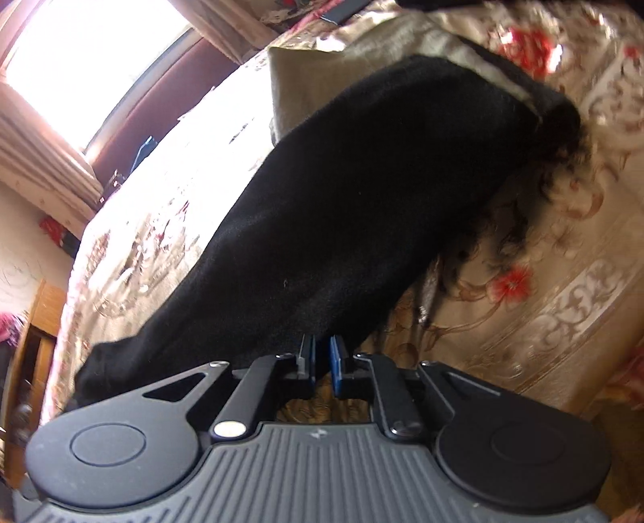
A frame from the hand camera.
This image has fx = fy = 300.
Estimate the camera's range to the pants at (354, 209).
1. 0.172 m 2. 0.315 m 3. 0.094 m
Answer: 1
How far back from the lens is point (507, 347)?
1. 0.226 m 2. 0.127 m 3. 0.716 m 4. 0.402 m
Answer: 2
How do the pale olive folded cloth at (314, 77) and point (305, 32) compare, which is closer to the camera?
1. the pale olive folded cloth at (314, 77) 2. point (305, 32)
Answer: 1
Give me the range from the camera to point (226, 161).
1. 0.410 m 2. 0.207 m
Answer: 1
